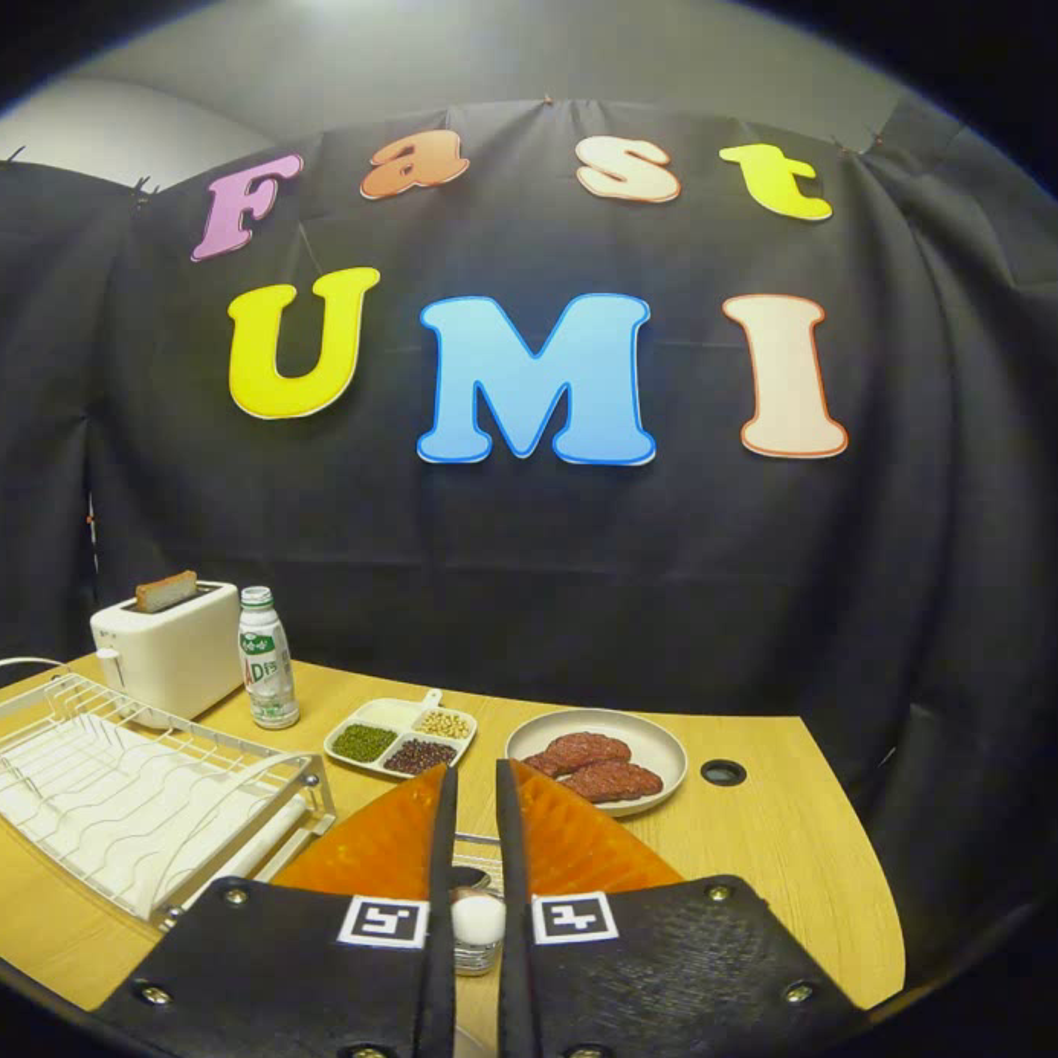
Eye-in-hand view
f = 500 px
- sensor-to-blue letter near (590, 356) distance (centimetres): 60.3
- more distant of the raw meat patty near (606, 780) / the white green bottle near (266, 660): white green bottle
